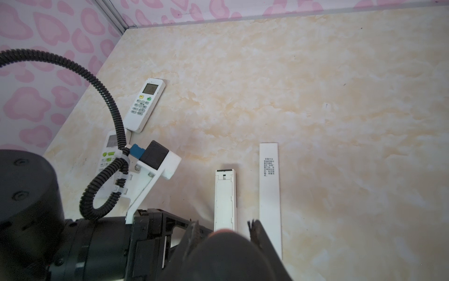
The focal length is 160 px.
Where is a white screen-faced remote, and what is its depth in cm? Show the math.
Pixel: (138, 115)
Endpoints: (130, 129), (157, 79)
Apparent size = sqrt((157 - 130)**2 + (129 - 79)**2) = 57 px
Actual size ~ 13.0 cm
Distance from the camera = focal length * actual size / apparent size = 160 * 13.0 / 57 = 36.5 cm
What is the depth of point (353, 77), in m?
0.265
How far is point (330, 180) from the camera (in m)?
0.220
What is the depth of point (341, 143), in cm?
23.3
